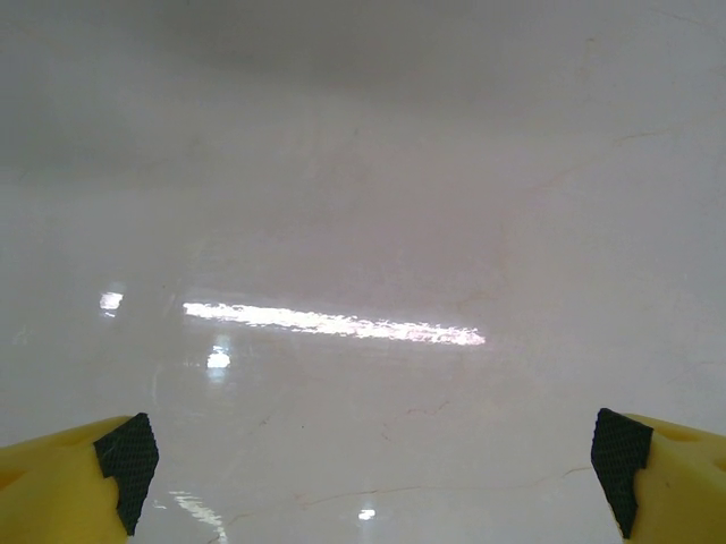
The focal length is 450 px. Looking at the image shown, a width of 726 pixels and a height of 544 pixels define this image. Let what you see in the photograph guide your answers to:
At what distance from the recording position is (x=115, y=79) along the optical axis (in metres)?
0.140

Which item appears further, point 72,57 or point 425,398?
point 425,398

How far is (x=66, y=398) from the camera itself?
0.173 m

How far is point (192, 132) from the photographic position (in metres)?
0.150

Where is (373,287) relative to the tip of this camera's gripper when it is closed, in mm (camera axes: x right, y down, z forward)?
(3, -28, 91)

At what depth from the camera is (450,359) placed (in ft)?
0.683

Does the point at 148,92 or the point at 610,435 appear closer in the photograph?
the point at 610,435

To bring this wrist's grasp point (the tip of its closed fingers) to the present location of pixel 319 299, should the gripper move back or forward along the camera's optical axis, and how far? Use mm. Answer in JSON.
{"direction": "forward", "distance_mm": 87}

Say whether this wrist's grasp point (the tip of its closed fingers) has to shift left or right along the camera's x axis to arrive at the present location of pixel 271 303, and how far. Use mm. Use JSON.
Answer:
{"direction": "left", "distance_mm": 38}

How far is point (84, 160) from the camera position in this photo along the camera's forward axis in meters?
0.145

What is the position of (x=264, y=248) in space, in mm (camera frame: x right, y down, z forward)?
(-38, -9, 170)

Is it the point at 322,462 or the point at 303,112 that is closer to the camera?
the point at 303,112

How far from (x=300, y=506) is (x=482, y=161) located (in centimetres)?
18.5

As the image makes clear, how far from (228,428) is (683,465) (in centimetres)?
17.2

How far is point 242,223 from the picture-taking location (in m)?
0.165

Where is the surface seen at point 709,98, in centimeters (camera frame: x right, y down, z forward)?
(15.1, -7.6, 19.3)

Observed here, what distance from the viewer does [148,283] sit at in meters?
0.164

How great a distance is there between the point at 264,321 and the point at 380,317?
48 mm

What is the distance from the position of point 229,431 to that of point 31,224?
0.366ft

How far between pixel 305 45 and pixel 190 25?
0.037 metres

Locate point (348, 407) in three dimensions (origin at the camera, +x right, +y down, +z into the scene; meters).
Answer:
(-0.007, 0.063, 0.206)

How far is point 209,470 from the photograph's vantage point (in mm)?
201

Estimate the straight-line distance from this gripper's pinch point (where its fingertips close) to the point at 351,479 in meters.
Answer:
0.147

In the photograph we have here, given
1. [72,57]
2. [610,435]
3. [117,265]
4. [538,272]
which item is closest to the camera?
[610,435]

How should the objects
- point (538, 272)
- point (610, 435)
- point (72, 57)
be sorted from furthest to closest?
point (538, 272) > point (72, 57) > point (610, 435)

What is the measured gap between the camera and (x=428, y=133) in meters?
0.169
